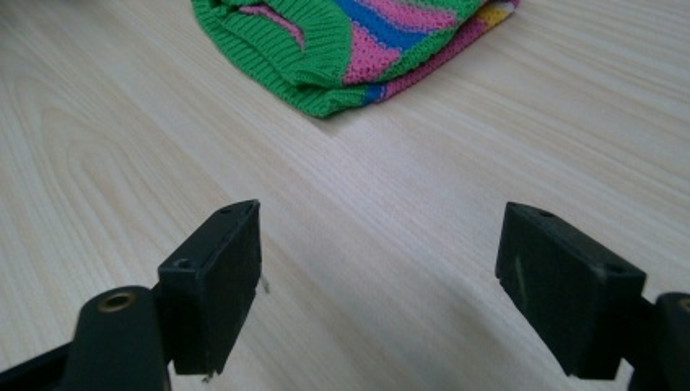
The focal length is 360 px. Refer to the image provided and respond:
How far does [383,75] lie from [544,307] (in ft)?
0.383

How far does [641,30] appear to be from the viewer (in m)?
0.171

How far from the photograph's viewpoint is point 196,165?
16.3cm

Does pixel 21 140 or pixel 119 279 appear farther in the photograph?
pixel 21 140

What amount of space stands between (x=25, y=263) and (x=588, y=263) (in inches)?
7.79

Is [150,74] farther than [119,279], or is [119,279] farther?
[150,74]

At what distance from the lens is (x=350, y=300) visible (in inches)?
4.88

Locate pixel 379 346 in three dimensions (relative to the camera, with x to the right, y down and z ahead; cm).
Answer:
(1.2, 4.9, 11.5)

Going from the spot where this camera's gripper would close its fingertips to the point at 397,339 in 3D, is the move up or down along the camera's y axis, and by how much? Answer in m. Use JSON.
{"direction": "down", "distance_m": 0.041}

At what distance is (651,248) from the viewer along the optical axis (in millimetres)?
120

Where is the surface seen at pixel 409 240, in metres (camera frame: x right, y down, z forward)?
(0.024, 0.017, 0.132)

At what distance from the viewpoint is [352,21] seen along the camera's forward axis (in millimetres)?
175

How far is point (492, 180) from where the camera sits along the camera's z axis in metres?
0.141

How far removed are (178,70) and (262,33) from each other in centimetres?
5.2

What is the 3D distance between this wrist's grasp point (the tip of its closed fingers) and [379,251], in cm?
2.4

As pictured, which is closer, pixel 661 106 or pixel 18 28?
pixel 661 106

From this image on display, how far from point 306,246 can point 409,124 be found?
0.234 feet

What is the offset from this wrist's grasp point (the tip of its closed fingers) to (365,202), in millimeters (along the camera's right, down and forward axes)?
(0, -3, 30)

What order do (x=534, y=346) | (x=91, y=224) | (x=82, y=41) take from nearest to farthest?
1. (x=534, y=346)
2. (x=91, y=224)
3. (x=82, y=41)

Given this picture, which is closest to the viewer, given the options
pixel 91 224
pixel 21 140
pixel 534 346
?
pixel 534 346

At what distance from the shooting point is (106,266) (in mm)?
143

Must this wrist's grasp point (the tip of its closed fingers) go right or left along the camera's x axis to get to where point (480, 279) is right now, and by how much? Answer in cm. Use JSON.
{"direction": "right", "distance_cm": 3.8}

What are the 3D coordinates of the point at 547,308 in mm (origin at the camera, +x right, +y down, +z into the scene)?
(44, 24, 75)

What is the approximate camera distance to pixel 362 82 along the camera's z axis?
0.536 feet

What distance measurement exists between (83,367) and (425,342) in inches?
3.71

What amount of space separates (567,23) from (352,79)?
0.117 meters

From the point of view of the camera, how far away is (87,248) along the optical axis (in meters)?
0.148
